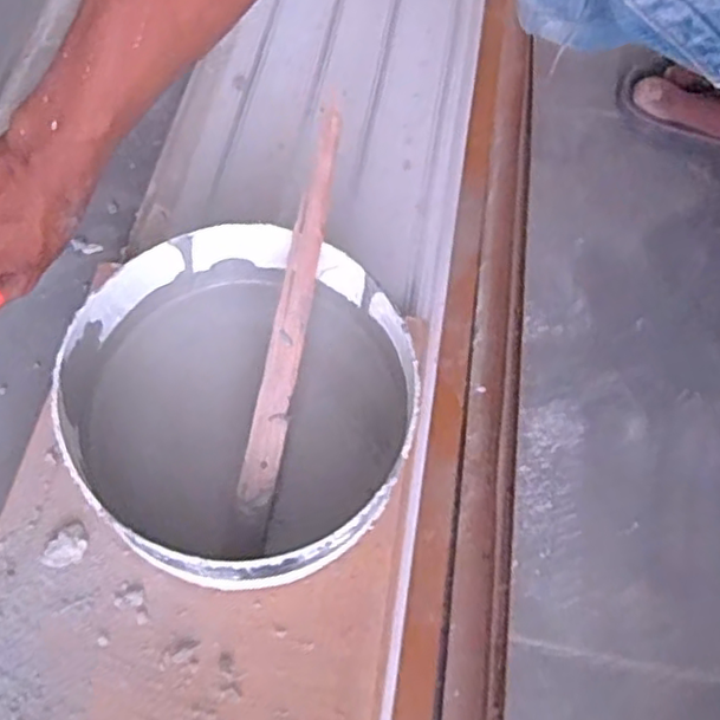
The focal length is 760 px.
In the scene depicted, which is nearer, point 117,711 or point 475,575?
point 117,711

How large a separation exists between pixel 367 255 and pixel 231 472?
0.549ft

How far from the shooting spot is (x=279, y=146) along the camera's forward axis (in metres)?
0.547

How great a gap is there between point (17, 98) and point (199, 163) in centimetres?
20.4

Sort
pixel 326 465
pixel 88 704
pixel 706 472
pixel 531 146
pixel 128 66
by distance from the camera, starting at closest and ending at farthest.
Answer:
pixel 128 66
pixel 88 704
pixel 326 465
pixel 706 472
pixel 531 146

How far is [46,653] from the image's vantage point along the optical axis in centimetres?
39.2

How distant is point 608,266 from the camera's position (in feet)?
1.828

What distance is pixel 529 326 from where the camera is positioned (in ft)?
1.742

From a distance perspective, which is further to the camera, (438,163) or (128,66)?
(438,163)

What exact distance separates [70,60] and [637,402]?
0.397m

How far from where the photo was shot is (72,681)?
15.28 inches

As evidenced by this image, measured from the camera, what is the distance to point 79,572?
40.7cm

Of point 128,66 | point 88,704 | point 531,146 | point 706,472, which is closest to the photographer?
point 128,66

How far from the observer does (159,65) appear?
328mm

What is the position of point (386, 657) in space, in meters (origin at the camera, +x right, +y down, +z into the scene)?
(0.011, 0.145, 0.408)

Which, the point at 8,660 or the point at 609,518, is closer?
the point at 8,660

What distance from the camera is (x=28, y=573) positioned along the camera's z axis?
0.405 m

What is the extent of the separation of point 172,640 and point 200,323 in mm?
170

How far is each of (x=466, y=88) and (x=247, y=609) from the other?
0.408 m

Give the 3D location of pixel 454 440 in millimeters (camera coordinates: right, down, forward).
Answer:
(55, 46, 480)

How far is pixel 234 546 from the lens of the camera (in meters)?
0.418

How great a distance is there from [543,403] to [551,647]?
0.140 metres

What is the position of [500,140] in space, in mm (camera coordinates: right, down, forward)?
(106, -170, 576)
